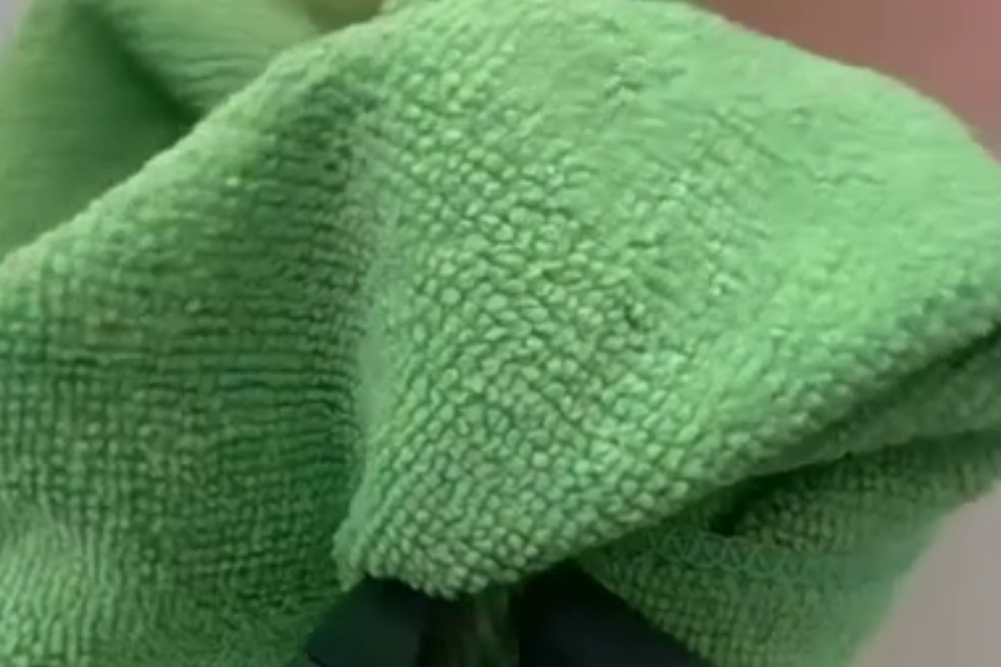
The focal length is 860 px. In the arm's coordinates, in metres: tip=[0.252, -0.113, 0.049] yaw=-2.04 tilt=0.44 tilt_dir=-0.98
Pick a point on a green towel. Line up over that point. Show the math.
Green towel: at (551, 328)
Spot straight below the gripper: (381, 545)
Gap right in the image ≈ -0.004 m
Gap up in the image ≈ 0.028 m
Image right, in the arm's axes = (cos(yaw), sin(yaw)) = (cos(-2.04), sin(-2.04)) = (-0.452, -0.892)
Image up, in the arm's axes = (-sin(yaw), cos(yaw)) = (0.892, -0.452)
Move = gap right * image right + gap up * image up = -0.004 * (-0.452, -0.892) + 0.028 * (0.892, -0.452) = (0.027, -0.009) m
New position = tip + move = (0.252, -0.113) + (0.027, -0.009) = (0.279, -0.122) m
Length of the move = sqrt(0.027^2 + (-0.009)^2) = 0.028 m
Lined up before moving (within 0.02 m)? 0.028 >= 0.02, so no
